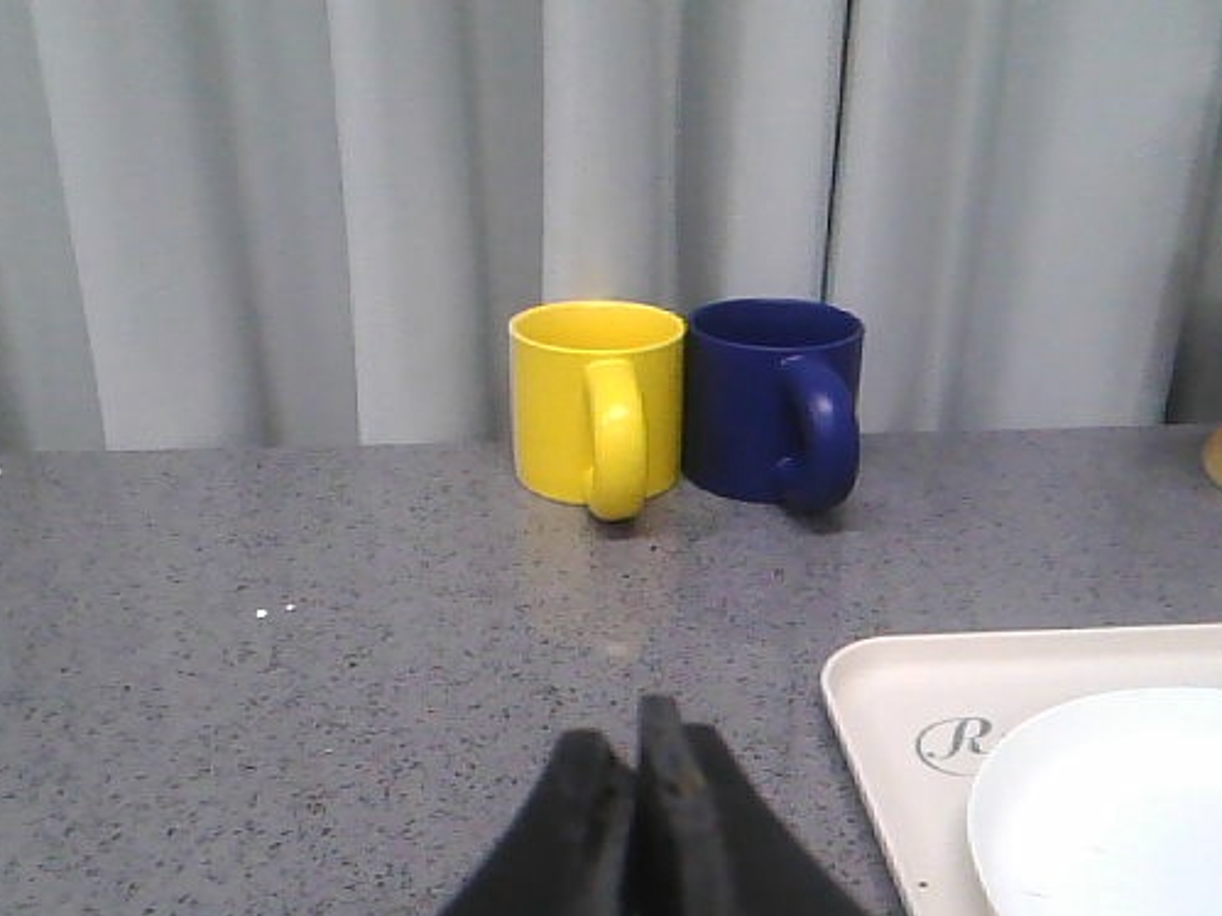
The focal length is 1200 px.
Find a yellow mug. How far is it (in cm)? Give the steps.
Location: (593, 366)
Endpoints: (513, 411), (679, 411)
Apparent span = 679 - 513 = 166 px
Real span ≈ 8.4 cm
Depth = focal length × real span / apparent span = 1200 × 8.4 / 166 = 60.7 cm
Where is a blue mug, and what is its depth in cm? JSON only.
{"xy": [772, 366], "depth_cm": 56.8}
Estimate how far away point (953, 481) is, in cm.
63.1
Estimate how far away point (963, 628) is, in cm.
49.5
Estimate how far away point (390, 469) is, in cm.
64.5
